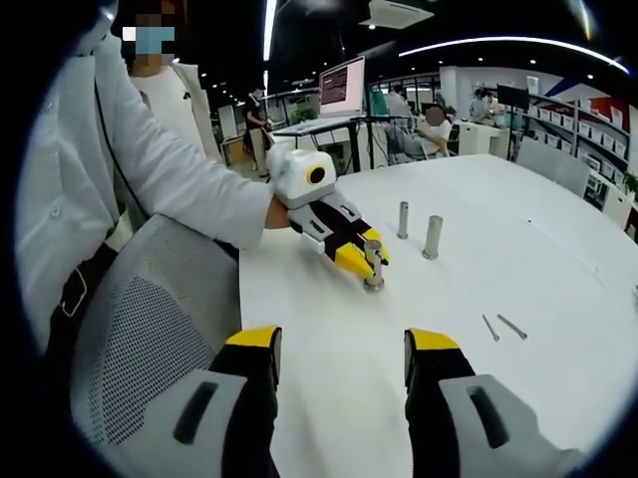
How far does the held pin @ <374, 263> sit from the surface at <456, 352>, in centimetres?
roughly 15.3 centimetres

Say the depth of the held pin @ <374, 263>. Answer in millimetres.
roughly 226 millimetres

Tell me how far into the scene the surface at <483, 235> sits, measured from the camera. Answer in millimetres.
roughly 313 millimetres

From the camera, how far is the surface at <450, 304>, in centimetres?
roughly 22.0 centimetres

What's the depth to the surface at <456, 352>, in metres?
roughly 0.076 metres

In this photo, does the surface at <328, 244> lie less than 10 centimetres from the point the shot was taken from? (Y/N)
N

